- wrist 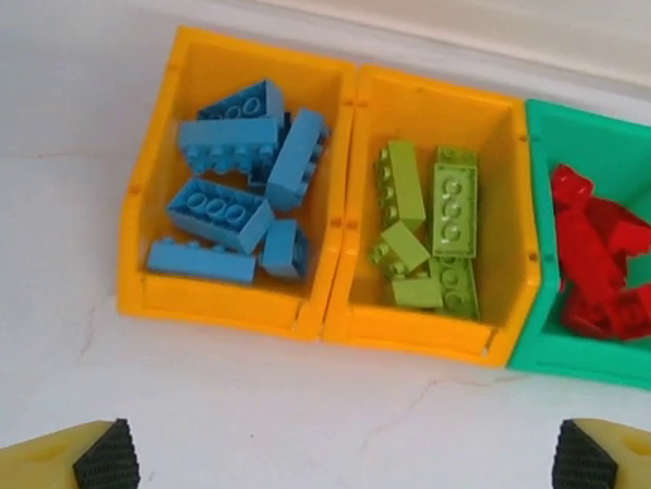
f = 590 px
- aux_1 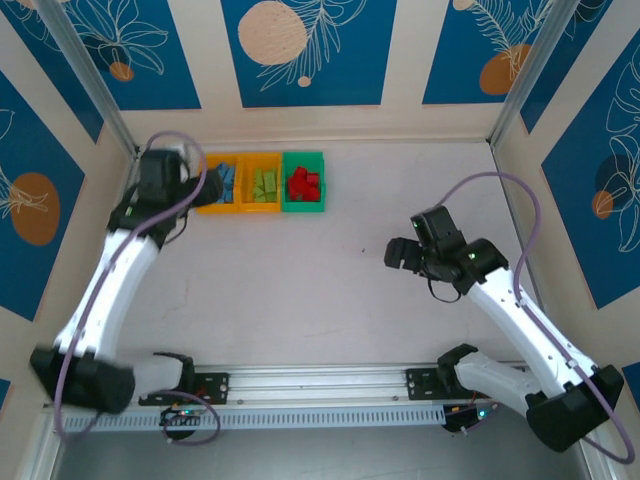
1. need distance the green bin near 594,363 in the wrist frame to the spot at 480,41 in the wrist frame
31.5 centimetres.
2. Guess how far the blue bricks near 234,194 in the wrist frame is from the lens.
37.9 centimetres.
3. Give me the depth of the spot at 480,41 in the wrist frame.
54.4 centimetres.
